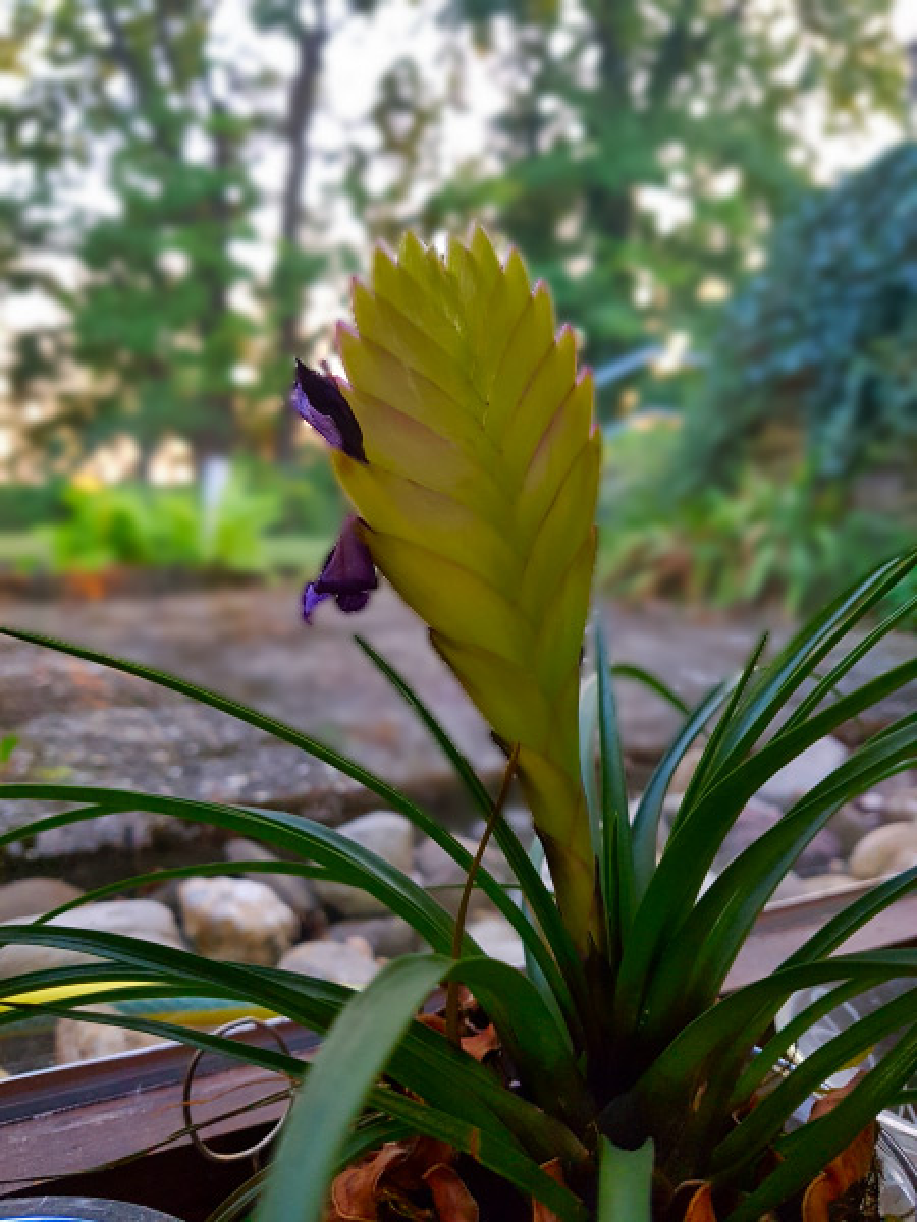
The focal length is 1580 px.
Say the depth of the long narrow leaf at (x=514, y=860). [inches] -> It's roughly 14.0 inches from the lens.
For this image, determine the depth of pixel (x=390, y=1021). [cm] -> Maybe 26.2 centimetres.
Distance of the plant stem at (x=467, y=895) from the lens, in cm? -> It's 32.8 centimetres away.
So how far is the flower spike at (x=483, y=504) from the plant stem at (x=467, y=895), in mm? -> About 81 millimetres.
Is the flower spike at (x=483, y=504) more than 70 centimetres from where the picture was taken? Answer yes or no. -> No
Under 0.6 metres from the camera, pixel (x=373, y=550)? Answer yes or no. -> Yes
